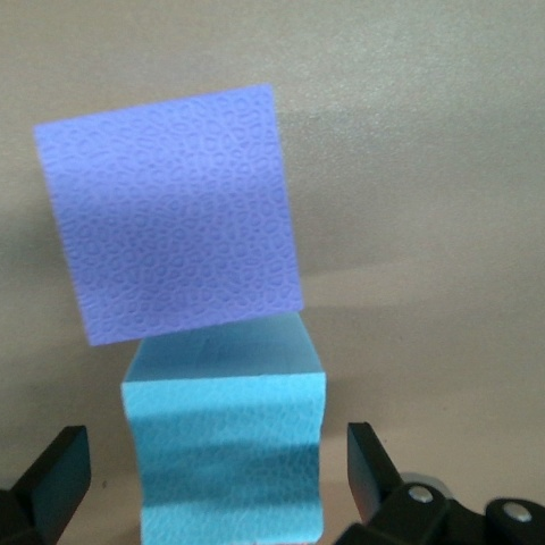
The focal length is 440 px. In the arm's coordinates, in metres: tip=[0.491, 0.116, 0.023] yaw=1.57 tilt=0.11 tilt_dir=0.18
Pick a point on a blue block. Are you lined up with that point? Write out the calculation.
Blue block: pixel (228, 454)
Spot straight below the gripper: (219, 434)
Error right in the image ≈ 0.005 m
Error up in the image ≈ 0.016 m (as if seen from straight overhead; perspective puts the point's pixel below the landing spot)
Image right, in the arm's axes = (cos(yaw), sin(yaw)) = (cos(1.57), sin(1.57)) = (0.001, 1.000)
Image up, in the arm's axes = (-sin(yaw), cos(yaw)) = (-1.000, 0.001)
Move = error right × image right + error up × image up = 0.005 × (0.001, 1.000) + 0.016 × (-1.000, 0.001) = (-0.016, 0.005) m
Goal = tip + move = (0.491, 0.116) + (-0.016, 0.005) = (0.475, 0.121) m
Distance to move = √((-0.016)² + 0.005²) = 0.017 m
Lined up (within 0.02 m)? 0.017 < 0.02, so yes
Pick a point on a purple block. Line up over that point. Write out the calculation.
Purple block: pixel (175, 210)
Spot straight below the gripper: (219, 434)
Error right in the image ≈ -0.006 m
Error up in the image ≈ 0.085 m
Image right, in the arm's axes = (cos(yaw), sin(yaw)) = (cos(1.57), sin(1.57)) = (0.001, 1.000)
Image up, in the arm's axes = (-sin(yaw), cos(yaw)) = (-1.000, 0.001)
Move = error right × image right + error up × image up = -0.006 × (0.001, 1.000) + 0.085 × (-1.000, 0.001) = (-0.085, -0.006) m
Goal = tip + move = (0.491, 0.116) + (-0.085, -0.006) = (0.406, 0.110) m
Distance to move = √((-0.085)² + (-0.006)²) = 0.085 m
Lined up before moving (within 0.02 m)? 0.085 ≥ 0.02, so no
